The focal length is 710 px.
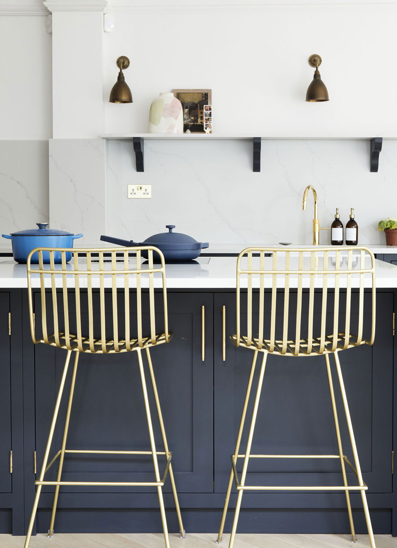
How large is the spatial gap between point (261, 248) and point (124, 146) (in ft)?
8.63

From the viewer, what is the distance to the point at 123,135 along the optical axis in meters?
4.30

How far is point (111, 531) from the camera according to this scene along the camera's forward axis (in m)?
2.56

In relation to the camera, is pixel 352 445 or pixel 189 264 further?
pixel 189 264

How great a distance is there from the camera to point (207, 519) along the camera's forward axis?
254cm

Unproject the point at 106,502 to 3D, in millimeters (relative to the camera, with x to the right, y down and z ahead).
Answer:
(-314, 780, 2515)

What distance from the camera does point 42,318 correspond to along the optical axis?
7.26 feet

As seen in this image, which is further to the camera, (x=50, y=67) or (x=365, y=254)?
(x=50, y=67)

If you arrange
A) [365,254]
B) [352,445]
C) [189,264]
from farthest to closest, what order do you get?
1. [365,254]
2. [189,264]
3. [352,445]

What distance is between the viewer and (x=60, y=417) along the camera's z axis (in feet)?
8.15

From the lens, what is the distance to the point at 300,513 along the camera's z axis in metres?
2.52

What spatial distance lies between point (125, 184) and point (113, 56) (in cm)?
82

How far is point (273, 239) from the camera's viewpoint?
452cm

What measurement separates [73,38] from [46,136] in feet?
2.10

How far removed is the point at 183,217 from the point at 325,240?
93cm

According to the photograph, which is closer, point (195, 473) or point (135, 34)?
point (195, 473)

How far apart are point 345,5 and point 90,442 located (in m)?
3.20

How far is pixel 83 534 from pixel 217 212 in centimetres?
243

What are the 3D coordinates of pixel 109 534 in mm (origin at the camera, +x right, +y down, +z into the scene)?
(-309, 901, 2547)

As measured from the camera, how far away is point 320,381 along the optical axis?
8.05 feet

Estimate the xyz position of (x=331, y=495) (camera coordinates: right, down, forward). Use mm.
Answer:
(459, 762, 2492)

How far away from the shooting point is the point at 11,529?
258 cm

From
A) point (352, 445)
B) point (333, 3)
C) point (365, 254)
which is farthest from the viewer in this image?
point (333, 3)
